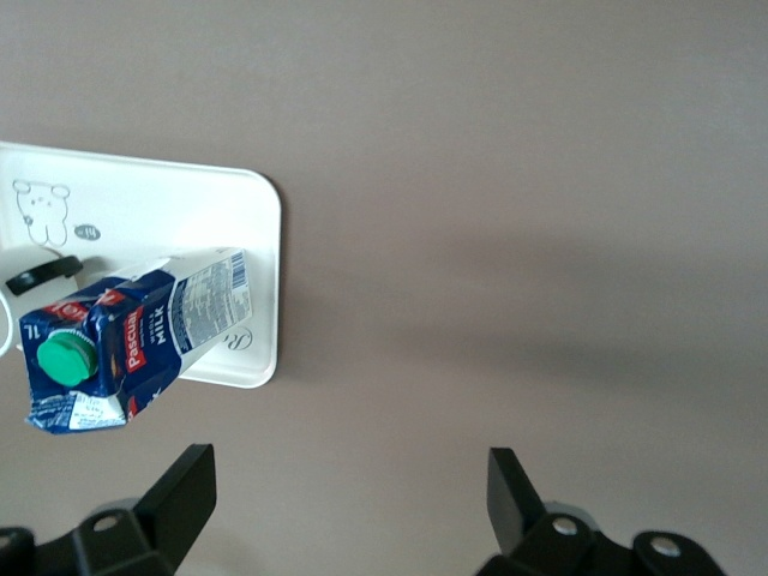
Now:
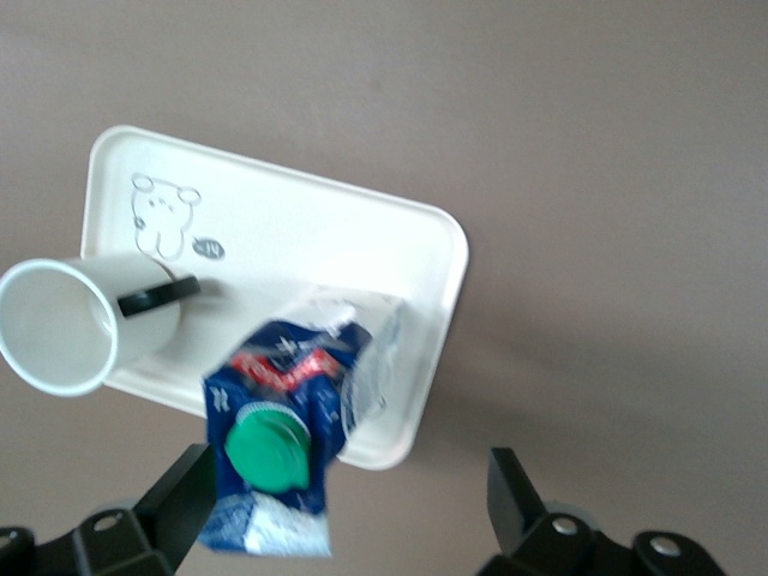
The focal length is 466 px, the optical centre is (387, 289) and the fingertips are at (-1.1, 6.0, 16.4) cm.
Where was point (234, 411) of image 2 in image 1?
[43, 338]
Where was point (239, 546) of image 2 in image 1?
[65, 426]
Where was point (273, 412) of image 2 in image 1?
[62, 333]
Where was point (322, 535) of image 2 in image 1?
[113, 409]
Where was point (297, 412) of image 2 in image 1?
[82, 331]
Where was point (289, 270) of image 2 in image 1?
[153, 239]
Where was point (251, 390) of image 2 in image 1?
[54, 323]
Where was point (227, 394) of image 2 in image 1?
[37, 327]
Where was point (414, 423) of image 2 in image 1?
[275, 346]
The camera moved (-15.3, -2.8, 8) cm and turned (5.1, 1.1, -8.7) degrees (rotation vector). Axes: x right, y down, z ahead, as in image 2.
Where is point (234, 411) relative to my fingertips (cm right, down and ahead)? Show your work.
Match in image 1: (43, 338)
Lens distortion: small
Without the rotation = (43, 338) rotated by (-5.1, -1.1, 8.7) degrees = (19, 326)
Shift in x = 19 - 234 = -215 px
Pixels from centre = 19 - 387 = -368 px
Depth = (focal length * move right - pixels from centre * move ahead) / shift = (466 * (-15.3) - (-368) * 8) / (-215) = (-7129.8 - (-2944)) / (-215) = -4185.8 / (-215) = 19.5 cm
Right of the camera = (x - centre x) * depth / focal length = (234 - 387) * 19.5 / 466 = -6.4 cm
Down from the camera = (y - centre y) * depth / focal length = (411 - 289) * 19.5 / 466 = 5.1 cm
From the fingertips = (right, down, depth) - fingertips = (-6.4, 5.1, 19.5) - (-1.1, 6.0, 16.4) = (-5.3, -0.9, 3.1) cm
Would the fingertips close on that exact spot? no
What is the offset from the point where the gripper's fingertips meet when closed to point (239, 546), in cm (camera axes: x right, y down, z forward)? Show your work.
Match in image 1: (65, 426)
Lens distortion: small
Without the rotation = (65, 426) rotated by (-5.1, -1.1, 8.7) degrees = (22, 421)
Shift in x = 22 - 239 = -217 px
Pixels from centre = 22 - 387 = -365 px
Depth = (focal length * move right - pixels from centre * move ahead) / shift = (466 * (-15.3) - (-365) * 8) / (-217) = (-7129.8 - (-2920)) / (-217) = -4209.8 / (-217) = 19.4 cm
Right of the camera = (x - centre x) * depth / focal length = (239 - 387) * 19.4 / 466 = -6.2 cm
Down from the camera = (y - centre y) * depth / focal length = (546 - 289) * 19.4 / 466 = 10.7 cm
From the fingertips = (right, down, depth) - fingertips = (-6.2, 10.7, 19.4) - (-1.1, 6.0, 16.4) = (-5.1, 4.7, 3.0) cm
Would the fingertips close on that exact spot? no
